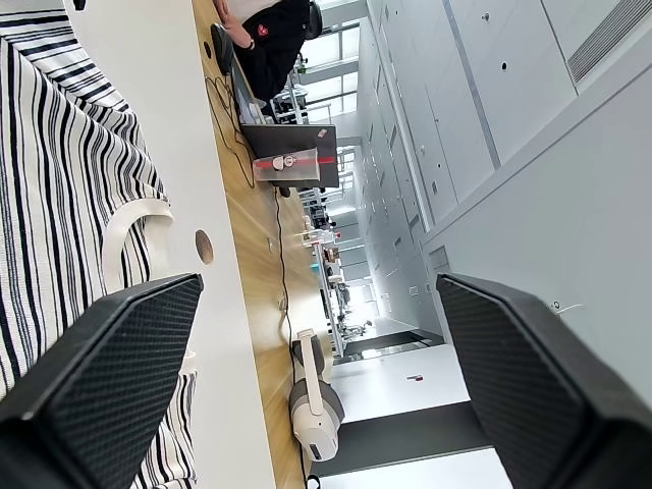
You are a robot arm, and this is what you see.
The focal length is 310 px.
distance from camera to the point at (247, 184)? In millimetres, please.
About 684 millimetres.
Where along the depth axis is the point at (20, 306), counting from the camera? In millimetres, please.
About 161 millimetres.
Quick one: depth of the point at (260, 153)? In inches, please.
About 32.9 inches.
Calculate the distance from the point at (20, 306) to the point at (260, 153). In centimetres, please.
About 74.7 centimetres.
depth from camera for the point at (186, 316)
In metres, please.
About 0.092 metres.
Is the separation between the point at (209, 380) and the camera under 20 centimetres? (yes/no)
No.
